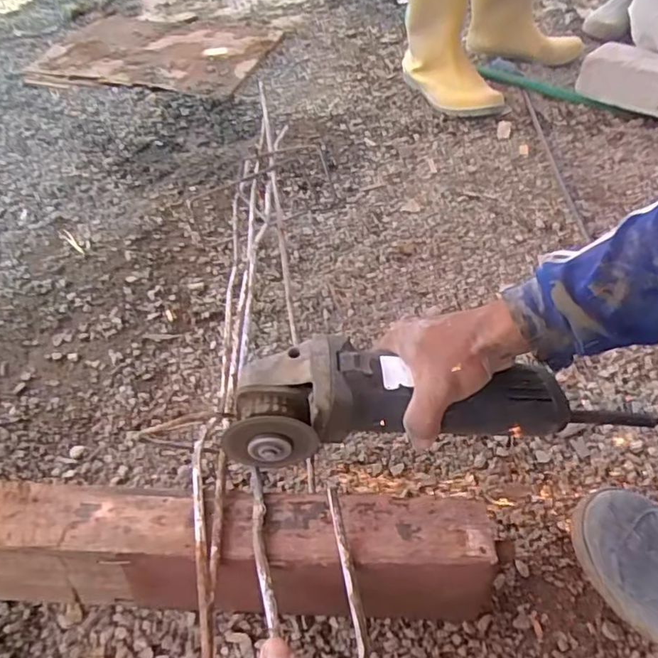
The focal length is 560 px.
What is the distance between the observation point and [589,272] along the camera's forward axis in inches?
14.81

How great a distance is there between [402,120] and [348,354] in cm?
76.8

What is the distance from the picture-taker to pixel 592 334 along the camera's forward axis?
1.255 ft

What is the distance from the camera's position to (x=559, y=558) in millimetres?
485

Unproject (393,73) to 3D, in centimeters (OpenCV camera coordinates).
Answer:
(14.2, -56.4, 121.7)

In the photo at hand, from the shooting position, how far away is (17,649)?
43.7 centimetres

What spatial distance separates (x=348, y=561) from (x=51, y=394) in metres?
0.386

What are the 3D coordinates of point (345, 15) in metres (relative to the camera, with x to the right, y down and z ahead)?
(0.045, -0.830, 1.457)

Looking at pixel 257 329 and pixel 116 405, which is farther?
pixel 257 329

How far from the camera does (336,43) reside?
131.9 centimetres

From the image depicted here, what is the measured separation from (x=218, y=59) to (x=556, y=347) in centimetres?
101.9

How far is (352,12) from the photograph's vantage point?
1.478m

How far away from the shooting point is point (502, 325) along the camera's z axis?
40.3cm

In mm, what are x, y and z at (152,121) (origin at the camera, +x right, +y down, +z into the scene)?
(-312, -367, 988)

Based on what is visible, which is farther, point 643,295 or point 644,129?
point 644,129

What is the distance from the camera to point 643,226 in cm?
37.1

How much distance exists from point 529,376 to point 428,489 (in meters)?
0.152

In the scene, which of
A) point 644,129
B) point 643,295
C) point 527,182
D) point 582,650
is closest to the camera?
point 643,295

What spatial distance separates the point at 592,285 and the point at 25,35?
1357 millimetres

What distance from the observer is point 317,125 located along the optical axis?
1028 millimetres

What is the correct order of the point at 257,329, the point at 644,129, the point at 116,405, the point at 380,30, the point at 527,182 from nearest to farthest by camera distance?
the point at 116,405 → the point at 257,329 → the point at 527,182 → the point at 644,129 → the point at 380,30

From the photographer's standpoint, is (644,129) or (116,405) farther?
(644,129)

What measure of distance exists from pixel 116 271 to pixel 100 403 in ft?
0.686
